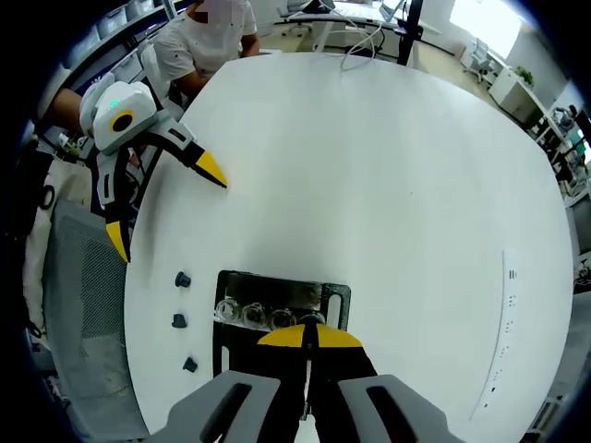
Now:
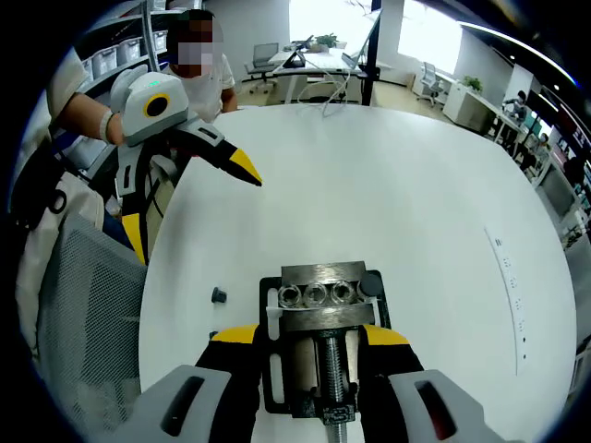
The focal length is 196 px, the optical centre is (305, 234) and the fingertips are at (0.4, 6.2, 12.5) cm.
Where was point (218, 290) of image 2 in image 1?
[182, 276]
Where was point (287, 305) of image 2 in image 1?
[225, 317]
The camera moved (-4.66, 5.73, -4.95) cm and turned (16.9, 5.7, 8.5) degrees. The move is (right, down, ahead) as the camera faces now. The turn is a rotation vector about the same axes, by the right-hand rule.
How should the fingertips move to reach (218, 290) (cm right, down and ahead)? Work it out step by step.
Same point in image 1: (182, 276)
Lens distortion: too large to triangulate
Depth ≈ 19.8 cm
Right of the camera ≈ -9.8 cm
Down from the camera ≈ 6.4 cm
From the fingertips = (right, down, depth) - fingertips = (-9.8, 6.4, 19.8) - (0.4, 6.2, 12.5) = (-10.2, 0.2, 7.3) cm
Is that point where the fingertips would close? no
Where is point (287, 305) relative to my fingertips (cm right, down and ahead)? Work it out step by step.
Same point in image 1: (225, 317)
Lens distortion: too large to triangulate
Depth ≈ 15.4 cm
Right of the camera ≈ -1.5 cm
Down from the camera ≈ 5.9 cm
From the fingertips = (right, down, depth) - fingertips = (-1.5, 5.9, 15.4) - (0.4, 6.2, 12.5) = (-1.9, -0.3, 2.9) cm
Is that point where the fingertips would close? no
